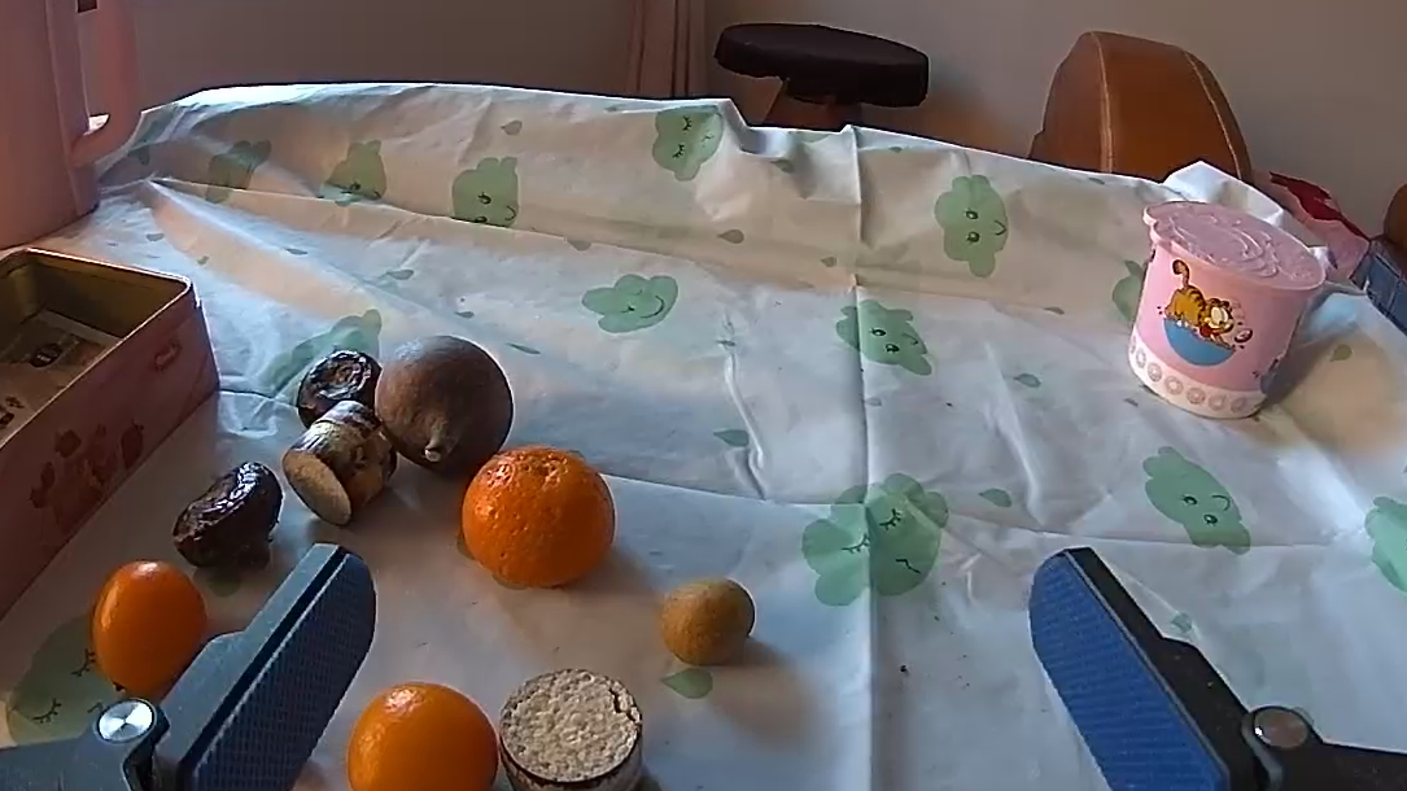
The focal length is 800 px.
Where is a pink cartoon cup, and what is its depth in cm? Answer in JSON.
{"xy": [1226, 279], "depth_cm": 31.1}
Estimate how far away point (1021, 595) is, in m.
0.241
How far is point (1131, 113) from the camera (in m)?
1.168
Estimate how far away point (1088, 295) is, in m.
0.426
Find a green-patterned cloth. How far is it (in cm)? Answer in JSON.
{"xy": [844, 379], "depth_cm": 34.0}
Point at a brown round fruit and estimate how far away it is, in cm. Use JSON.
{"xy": [441, 397], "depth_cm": 25.2}
